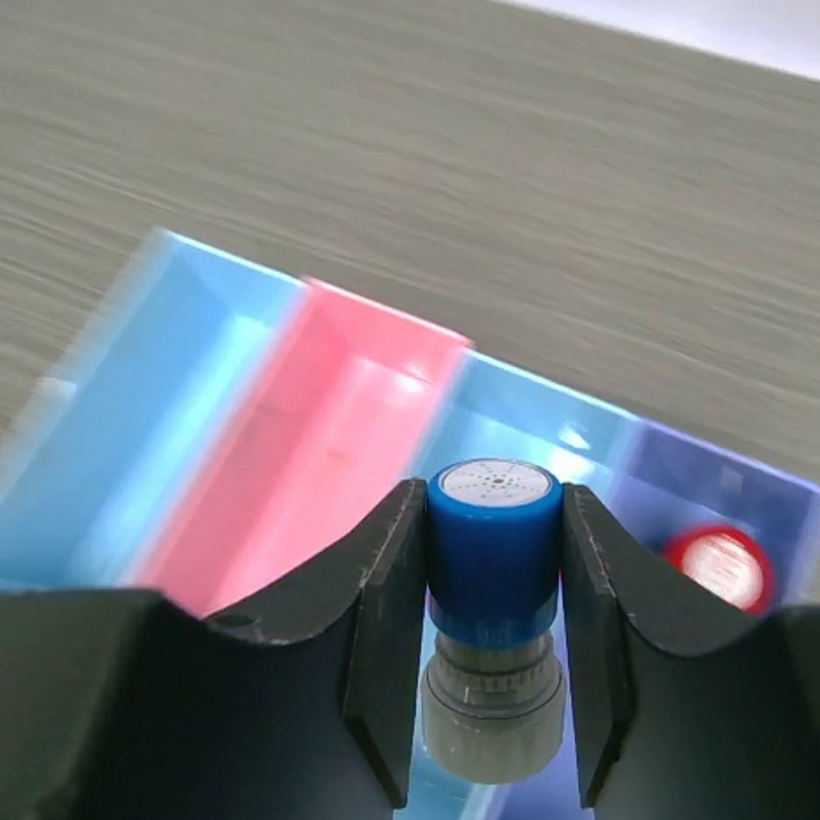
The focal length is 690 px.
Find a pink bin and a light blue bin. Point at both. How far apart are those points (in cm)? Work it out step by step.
Pink bin: at (327, 429), depth ~ 33.9 cm
Light blue bin: at (101, 455), depth ~ 31.1 cm
Offset in the image plane ~ 9.7 cm
Depth offset = 33.9 - 31.1 = 2.8 cm
Total distance = sqrt(offset in the image plane**2 + depth offset**2) = sqrt(9.7**2 + 2.8**2) = 10.1 cm
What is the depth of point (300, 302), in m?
0.283
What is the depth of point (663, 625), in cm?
7.4
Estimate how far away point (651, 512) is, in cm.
31.9
